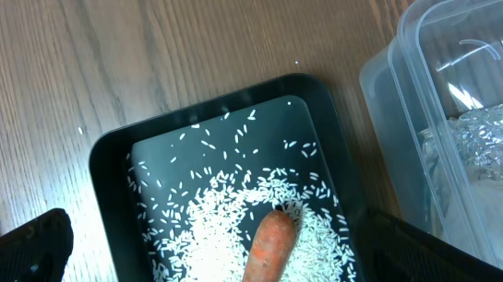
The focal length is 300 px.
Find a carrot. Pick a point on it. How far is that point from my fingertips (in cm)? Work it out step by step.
Where the fingertips would meet: at (206, 224), depth: about 9.5 cm
Carrot: at (270, 245), depth: about 22.0 cm
Forward = object depth - fingertip depth = 22.0 - 9.5 = 12.5 cm
Right of the fingertips: about 4.6 cm
Down from the fingertips: about 6.0 cm
Total distance = sqrt(forward^2 + right^2 + down^2) = sqrt(12.5^2 + 4.6^2 + 6.0^2) = 14.6 cm
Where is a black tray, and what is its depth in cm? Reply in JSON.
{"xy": [110, 164], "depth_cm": 25.0}
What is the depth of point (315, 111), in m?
0.241
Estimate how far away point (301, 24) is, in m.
0.254
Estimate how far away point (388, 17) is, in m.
0.245
